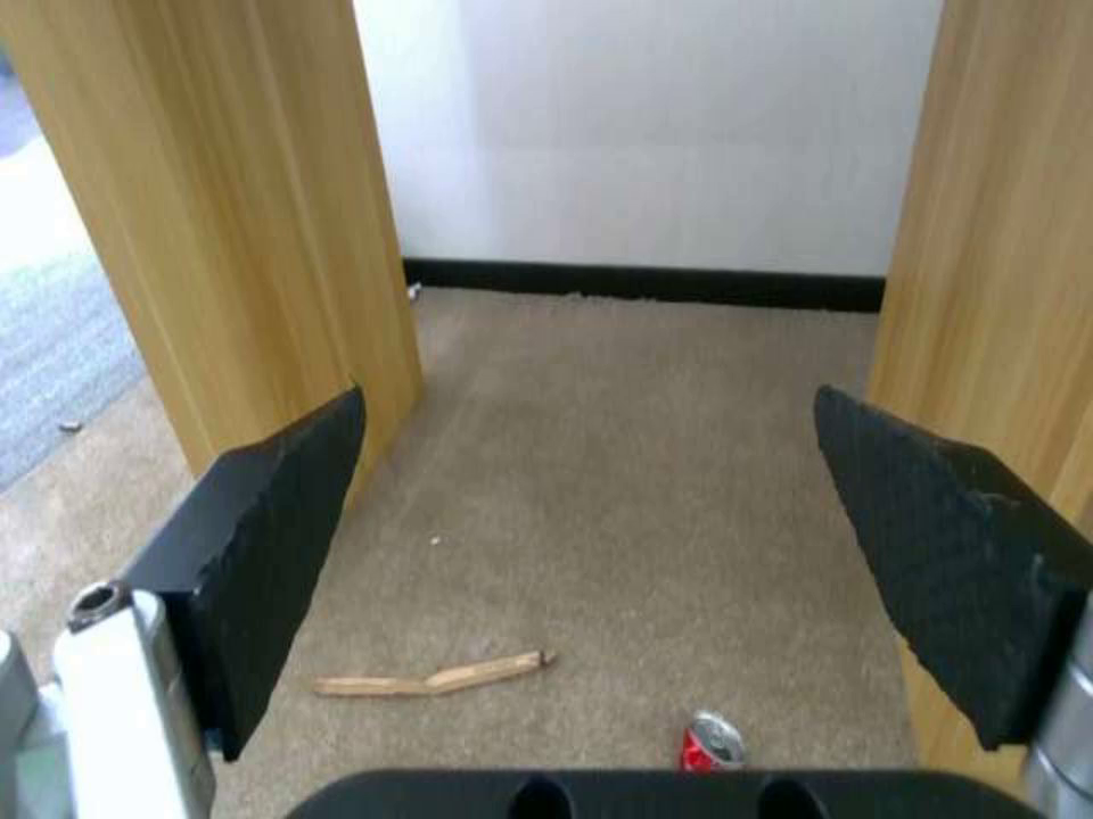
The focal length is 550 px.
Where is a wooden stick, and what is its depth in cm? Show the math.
Position in the image: (434, 680)
Edges: (321, 693), (548, 664)
Size in pixels = √((548 - 321)² + (693 - 664)²) = 229 px
True size ≈ 23.8 cm
Depth = focal length × true size / size in pixels = 550 × 23.8 / 229 = 57.2 cm
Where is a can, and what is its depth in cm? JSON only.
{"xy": [715, 742], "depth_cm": 46.9}
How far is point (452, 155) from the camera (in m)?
1.043
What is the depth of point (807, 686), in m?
0.521
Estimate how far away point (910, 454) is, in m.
0.095
